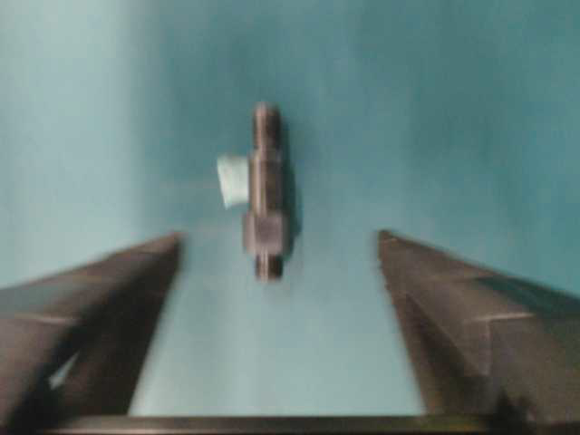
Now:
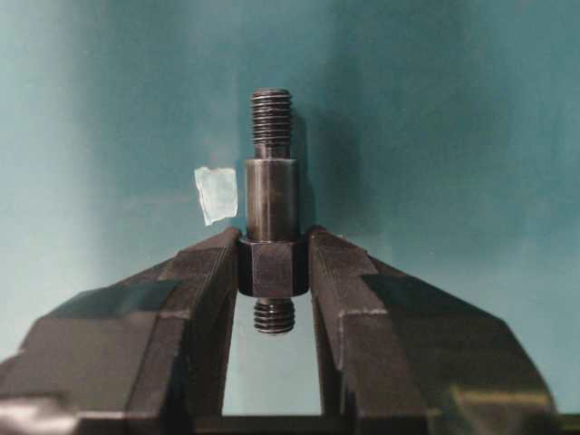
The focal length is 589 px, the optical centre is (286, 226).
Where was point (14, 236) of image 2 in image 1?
[74, 212]
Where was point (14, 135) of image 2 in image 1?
[80, 133]
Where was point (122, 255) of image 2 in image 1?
[158, 227]
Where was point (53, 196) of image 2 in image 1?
[107, 180]
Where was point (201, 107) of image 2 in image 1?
[221, 111]
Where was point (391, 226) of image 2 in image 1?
[366, 202]
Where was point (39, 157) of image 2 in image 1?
[97, 150]
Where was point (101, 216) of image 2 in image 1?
[143, 196]
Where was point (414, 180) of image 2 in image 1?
[382, 166]
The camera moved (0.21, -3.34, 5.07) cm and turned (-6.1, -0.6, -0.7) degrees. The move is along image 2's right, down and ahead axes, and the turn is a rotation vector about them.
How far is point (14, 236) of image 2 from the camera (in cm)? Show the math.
In image 1: (74, 212)
Lens distortion: small
Corrected for the turn = (74, 212) rotated by (6.1, 0.6, 0.7) degrees = (80, 146)
Parallax in y = 146 - 236 = -90 px
Pixels from centre = 146 - 226 = -80 px
Depth = (focal length × move down - pixels from centre × move ahead) / parallax = (589 × (-3.34) - (-80) × 5.07) / (-90) = (-1967.26 - (-405.6)) / (-90) = -1561.66 / (-90) = 17.4 cm
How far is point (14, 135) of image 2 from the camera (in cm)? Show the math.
In image 1: (80, 133)
Lens distortion: small
Corrected for the turn = (80, 133) rotated by (6.1, 0.6, 0.7) degrees = (84, 65)
Parallax in x = 84 - 14 = 70 px
Pixels from centre = 84 - 286 = -202 px
Depth = (focal length × move right - pixels from centre × move ahead) / parallax = (589 × 0.21 - (-202) × 5.07) / 70 = (123.69 - (-1024.14)) / 70 = 1147.83 / 70 = 16.4 cm
